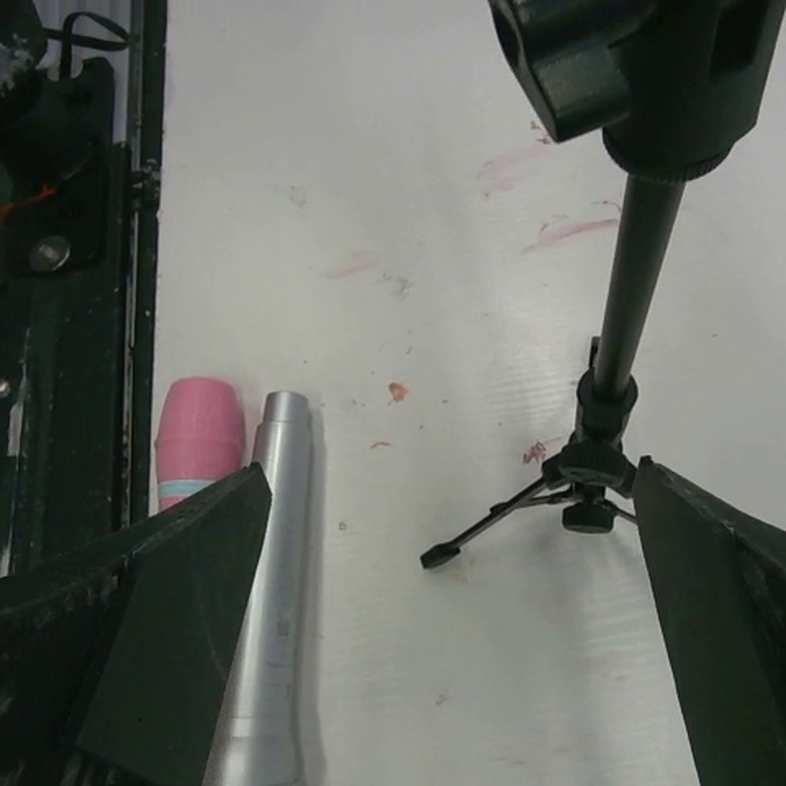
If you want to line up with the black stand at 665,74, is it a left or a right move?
Hmm, right.
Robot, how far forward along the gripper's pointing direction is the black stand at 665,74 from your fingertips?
0.007 meters ahead.
